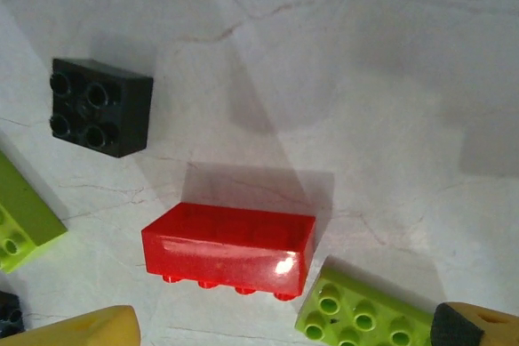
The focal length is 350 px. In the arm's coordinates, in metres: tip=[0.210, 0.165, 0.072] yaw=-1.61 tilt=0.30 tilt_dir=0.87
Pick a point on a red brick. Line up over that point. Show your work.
Red brick: pixel (229, 248)
Spot straight below the gripper: (307, 265)
Gap right in the picture ≈ -0.027 m
Gap up in the picture ≈ 0.005 m
Picture right, in the arm's axes = (cos(yaw), sin(yaw)) = (cos(-1.61), sin(-1.61)) = (-0.039, -0.999)
Picture up, in the arm's axes = (-sin(yaw), cos(yaw)) = (0.999, -0.039)
Move = gap right × picture right + gap up × picture up = -0.027 × (-0.039, -0.999) + 0.005 × (0.999, -0.039) = (0.006, 0.027) m
Goal = tip + move = (0.210, 0.165) + (0.006, 0.027) = (0.216, 0.192) m
Length of the move = √(0.006² + 0.027²) = 0.028 m
Lined up to begin with (within 0.02 m)? 0.028 ≥ 0.02, so no
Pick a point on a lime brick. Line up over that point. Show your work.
Lime brick: pixel (370, 324)
Spot straight below the gripper: (307, 265)
Gap right in the picture ≈ 0.024 m
Gap up in the picture ≈ -0.034 m
Picture right, in the arm's axes = (cos(yaw), sin(yaw)) = (cos(-1.61), sin(-1.61)) = (-0.039, -0.999)
Picture up, in the arm's axes = (-sin(yaw), cos(yaw)) = (0.999, -0.039)
Move = gap right × picture right + gap up × picture up = 0.024 × (-0.039, -0.999) + (-0.034) × (0.999, -0.039) = (-0.035, -0.023) m
Goal = tip + move = (0.210, 0.165) + (-0.035, -0.023) = (0.175, 0.142) m
Length of the move = √((-0.035)² + (-0.023)²) = 0.042 m
Lined up to begin with (within 0.02 m)? 0.042 ≥ 0.02, so no
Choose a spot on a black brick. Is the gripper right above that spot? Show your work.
Black brick: pixel (99, 106)
Spot straight below the gripper: (307, 265)
Gap right in the picture ≈ -0.078 m
Gap up in the picture ≈ 0.056 m
Picture right, in the arm's axes = (cos(yaw), sin(yaw)) = (cos(-1.61), sin(-1.61)) = (-0.039, -0.999)
Picture up, in the arm's axes = (-sin(yaw), cos(yaw)) = (0.999, -0.039)
Move = gap right × picture right + gap up × picture up = -0.078 × (-0.039, -0.999) + 0.056 × (0.999, -0.039) = (0.059, 0.076) m
Goal = tip + move = (0.210, 0.165) + (0.059, 0.076) = (0.269, 0.241) m
Length of the move = √(0.059² + 0.076²) = 0.096 m
Lined up (within 0.02 m)? 0.096 ≥ 0.02, so no
